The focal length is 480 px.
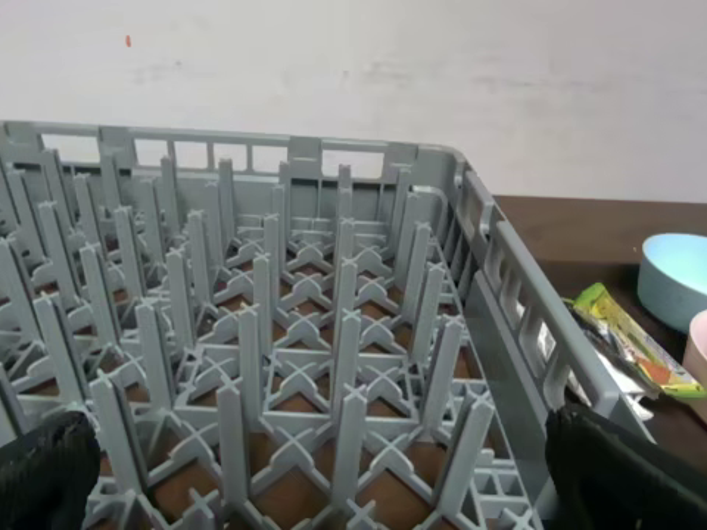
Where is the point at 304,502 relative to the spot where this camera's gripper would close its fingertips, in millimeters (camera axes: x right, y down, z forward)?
(-17, 90, 152)

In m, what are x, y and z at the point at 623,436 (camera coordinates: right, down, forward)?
(0.043, 0.028, 0.080)

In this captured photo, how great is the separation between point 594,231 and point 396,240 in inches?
10.18

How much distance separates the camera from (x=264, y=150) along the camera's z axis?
47.4 cm

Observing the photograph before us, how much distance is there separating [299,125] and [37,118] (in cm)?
31.1

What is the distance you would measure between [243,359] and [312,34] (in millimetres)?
419

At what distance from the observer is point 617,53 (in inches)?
23.36

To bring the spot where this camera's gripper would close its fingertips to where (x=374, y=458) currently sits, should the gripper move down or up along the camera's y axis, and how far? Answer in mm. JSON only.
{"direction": "down", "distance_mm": 75}

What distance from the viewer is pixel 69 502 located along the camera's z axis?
0.085 metres

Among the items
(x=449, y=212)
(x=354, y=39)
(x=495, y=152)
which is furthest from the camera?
(x=495, y=152)

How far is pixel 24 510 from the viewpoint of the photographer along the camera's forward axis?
0.239ft

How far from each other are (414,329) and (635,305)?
0.241 m

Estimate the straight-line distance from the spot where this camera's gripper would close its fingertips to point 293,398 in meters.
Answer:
0.211

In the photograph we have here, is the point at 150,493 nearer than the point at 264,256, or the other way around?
the point at 150,493

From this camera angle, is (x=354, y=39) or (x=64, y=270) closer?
(x=64, y=270)

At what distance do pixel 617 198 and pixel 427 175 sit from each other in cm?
38.6

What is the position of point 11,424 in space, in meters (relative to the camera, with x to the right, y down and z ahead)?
(-0.180, 0.084, 0.235)

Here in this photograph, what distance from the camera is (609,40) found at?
0.584 m

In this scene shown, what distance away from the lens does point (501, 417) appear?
11.98 inches

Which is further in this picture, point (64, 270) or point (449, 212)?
point (449, 212)

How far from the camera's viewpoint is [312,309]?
0.391 metres

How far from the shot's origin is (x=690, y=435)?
0.318 meters

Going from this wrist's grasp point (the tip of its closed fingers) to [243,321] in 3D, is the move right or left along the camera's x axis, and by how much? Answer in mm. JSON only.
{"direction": "left", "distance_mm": 48}

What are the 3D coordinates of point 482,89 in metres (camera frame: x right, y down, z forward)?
(0.155, -0.213, 0.594)

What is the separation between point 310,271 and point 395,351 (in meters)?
0.130

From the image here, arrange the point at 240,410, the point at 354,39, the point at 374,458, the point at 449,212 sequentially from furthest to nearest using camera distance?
the point at 354,39 → the point at 449,212 → the point at 374,458 → the point at 240,410

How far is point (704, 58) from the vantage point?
0.610 meters
